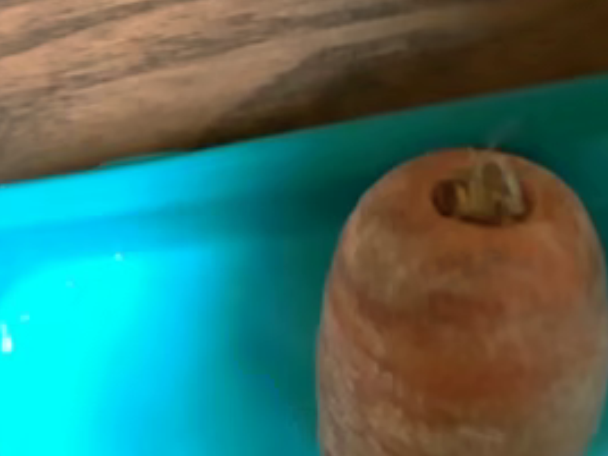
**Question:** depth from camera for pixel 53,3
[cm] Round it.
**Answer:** Roughly 10 centimetres.

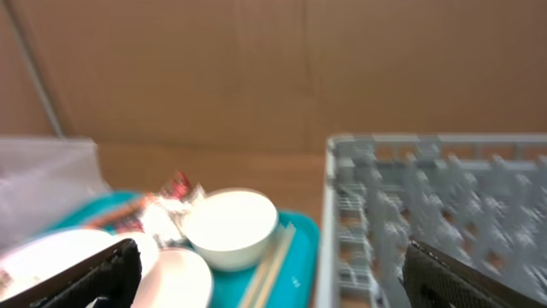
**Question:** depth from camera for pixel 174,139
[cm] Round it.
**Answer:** Roughly 75 centimetres.

